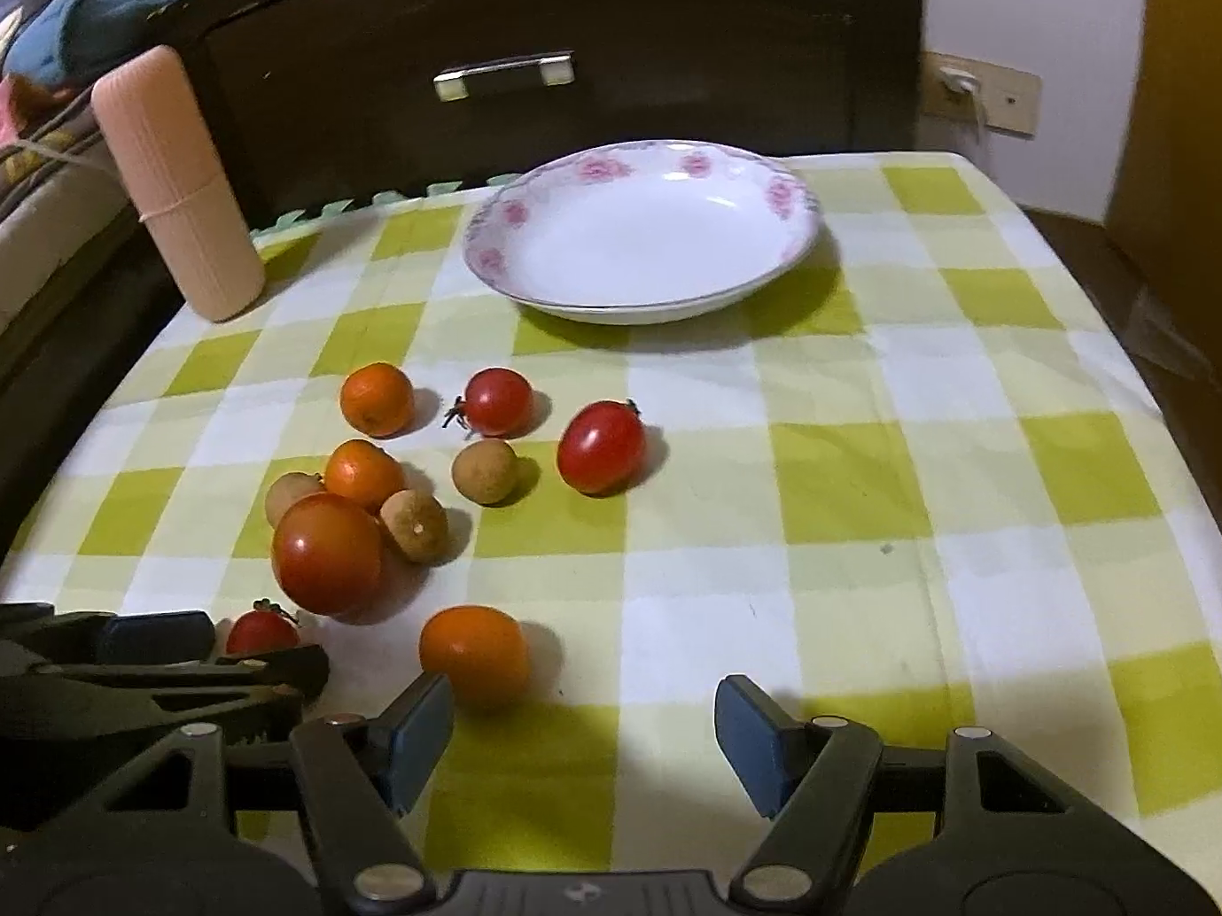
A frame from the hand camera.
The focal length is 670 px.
1. If the gripper traveled in a straight line from the camera to each object, which trip would be longer, the metal handle or the large red tomato at (x=603, y=444)?
The metal handle.
2. By the rule that equal-sized things look smaller with distance, which of two equal-sized objects at these positions would seem largest, the metal handle or the large red tomato at (x=603, y=444)?
The large red tomato.
3. Say someone nudges the ribbed pink cylindrical container at (x=144, y=104) straight toward the middle of the picture. Would it slide right or left?
Right.
